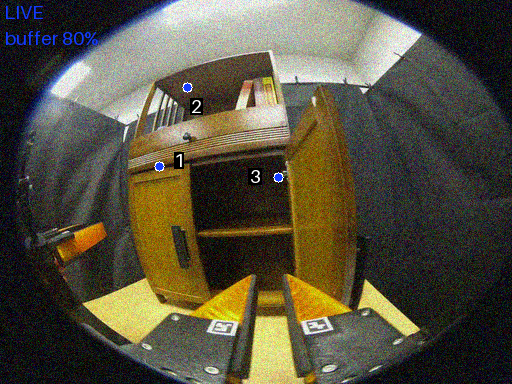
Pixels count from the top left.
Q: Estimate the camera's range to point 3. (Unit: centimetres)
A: Around 80 cm.
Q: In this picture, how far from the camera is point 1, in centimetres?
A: Around 48 cm.
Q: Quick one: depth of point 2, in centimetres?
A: Around 70 cm.
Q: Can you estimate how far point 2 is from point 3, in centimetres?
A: Around 74 cm.
